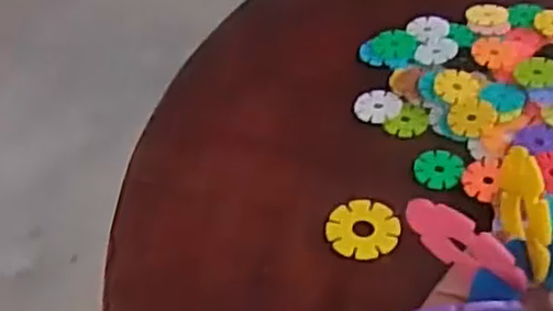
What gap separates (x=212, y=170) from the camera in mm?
520

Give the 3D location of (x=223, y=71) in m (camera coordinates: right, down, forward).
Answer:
(-0.037, -0.059, 0.582)

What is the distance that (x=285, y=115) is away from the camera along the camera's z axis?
0.553 m

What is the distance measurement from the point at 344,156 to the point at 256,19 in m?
0.158

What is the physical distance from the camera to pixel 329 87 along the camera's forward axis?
0.569 m

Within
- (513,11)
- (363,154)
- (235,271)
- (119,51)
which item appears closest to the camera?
(235,271)

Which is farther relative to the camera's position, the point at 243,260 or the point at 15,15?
the point at 15,15

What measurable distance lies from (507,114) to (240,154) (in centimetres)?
17.8

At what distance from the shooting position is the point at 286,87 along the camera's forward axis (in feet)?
1.872

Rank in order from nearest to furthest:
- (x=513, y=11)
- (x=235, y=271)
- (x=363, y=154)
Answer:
(x=235, y=271), (x=363, y=154), (x=513, y=11)

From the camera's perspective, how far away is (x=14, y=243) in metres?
1.212

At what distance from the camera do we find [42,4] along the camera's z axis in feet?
4.703

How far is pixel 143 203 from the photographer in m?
0.503

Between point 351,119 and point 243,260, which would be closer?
point 243,260

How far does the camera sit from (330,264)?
0.467 metres

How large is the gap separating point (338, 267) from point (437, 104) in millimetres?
146

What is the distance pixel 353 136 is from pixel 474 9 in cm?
16.0

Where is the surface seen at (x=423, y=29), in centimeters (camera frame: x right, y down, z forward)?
(11.0, -9.5, 60.4)

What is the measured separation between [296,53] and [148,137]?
0.424 ft

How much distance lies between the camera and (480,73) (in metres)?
0.564

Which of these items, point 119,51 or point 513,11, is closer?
point 513,11

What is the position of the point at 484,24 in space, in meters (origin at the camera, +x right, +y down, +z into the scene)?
(0.155, -0.098, 0.599)

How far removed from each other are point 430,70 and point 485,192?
11.4 cm
